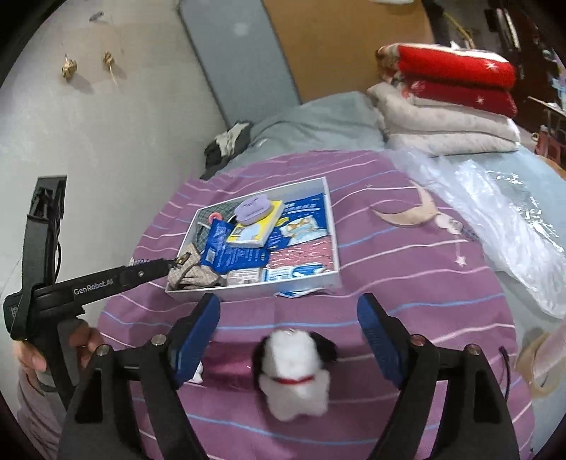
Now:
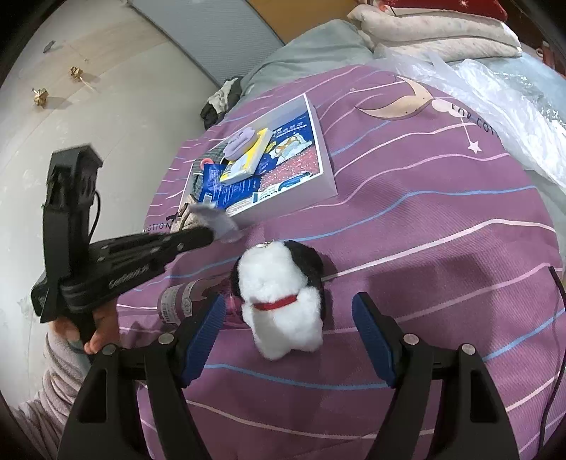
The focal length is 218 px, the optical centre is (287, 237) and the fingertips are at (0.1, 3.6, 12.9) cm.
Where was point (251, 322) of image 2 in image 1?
[267, 390]
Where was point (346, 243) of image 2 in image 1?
[349, 336]
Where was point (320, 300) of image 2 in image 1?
[329, 379]
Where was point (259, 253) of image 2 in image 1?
[289, 340]
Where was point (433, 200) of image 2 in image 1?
[422, 311]
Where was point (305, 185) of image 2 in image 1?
[318, 278]
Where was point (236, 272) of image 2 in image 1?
[262, 350]
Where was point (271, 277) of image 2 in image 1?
[298, 361]
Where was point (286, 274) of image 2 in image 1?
[311, 360]
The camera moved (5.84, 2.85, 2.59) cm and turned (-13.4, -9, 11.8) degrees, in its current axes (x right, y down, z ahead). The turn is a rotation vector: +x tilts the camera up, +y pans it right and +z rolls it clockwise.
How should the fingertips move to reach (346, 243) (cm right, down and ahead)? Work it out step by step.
Match in image 1: (349, 336)
Lens distortion: too large to triangulate
Depth ≈ 16.5 cm
Right of the camera = (x - centre x) * depth / focal length = (346 - 287) * 16.5 / 218 = 4.5 cm
Down from the camera = (y - centre y) * depth / focal length = (243 - 237) * 16.5 / 218 = 0.5 cm
Offset = (right, down, depth) - fingertips = (4.5, 0.5, 16.5) - (0.1, 3.6, 12.9) = (4.4, -3.1, 3.6) cm
Between the fingers? no
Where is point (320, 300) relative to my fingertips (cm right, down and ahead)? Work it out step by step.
Match in image 1: (329, 379)
Lens distortion: too large to triangulate
Depth ≈ 14.0 cm
Right of the camera ≈ 2.2 cm
Down from the camera ≈ 4.2 cm
Offset = (right, down, depth) - fingertips = (2.2, 4.2, 14.0) - (0.1, 3.6, 12.9) = (2.1, 0.6, 1.1) cm
Between the fingers? maybe
